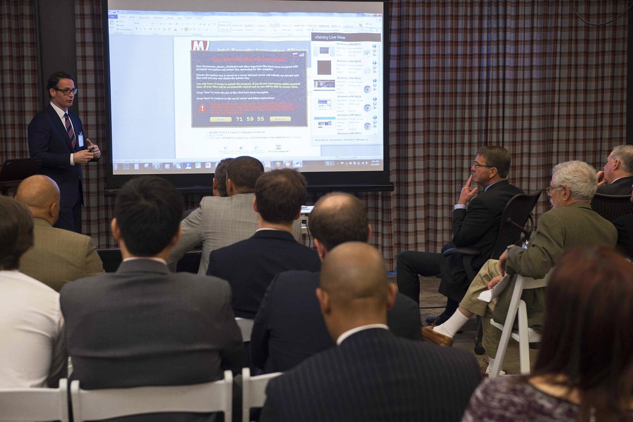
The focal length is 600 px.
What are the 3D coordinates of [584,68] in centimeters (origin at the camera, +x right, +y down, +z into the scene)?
(243, -129, 543)

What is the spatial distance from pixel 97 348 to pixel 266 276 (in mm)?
668

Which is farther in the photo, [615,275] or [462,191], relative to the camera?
[462,191]

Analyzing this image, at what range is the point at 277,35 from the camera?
4805mm

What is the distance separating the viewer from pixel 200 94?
15.6ft

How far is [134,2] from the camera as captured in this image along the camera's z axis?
4.60 meters

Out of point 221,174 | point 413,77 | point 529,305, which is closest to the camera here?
point 529,305

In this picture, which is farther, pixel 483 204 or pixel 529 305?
pixel 483 204

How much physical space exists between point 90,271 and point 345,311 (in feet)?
4.32

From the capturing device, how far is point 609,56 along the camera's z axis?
542 cm

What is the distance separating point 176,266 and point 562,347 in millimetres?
2798

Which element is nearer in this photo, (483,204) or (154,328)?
(154,328)

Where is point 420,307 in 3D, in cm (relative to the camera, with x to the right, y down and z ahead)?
(76, 71, 438)

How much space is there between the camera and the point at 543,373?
899mm

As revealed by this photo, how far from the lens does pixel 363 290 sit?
113cm

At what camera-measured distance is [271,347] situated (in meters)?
1.60

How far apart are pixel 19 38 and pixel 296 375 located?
4.68 m

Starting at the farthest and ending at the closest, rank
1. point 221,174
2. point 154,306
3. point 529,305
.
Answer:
point 221,174 → point 529,305 → point 154,306

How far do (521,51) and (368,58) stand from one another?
1.48m

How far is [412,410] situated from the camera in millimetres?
1093

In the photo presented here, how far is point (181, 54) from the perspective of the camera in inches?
185

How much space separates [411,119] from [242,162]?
112 inches

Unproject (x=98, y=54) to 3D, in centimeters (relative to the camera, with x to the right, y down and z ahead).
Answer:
(-177, -127, 484)
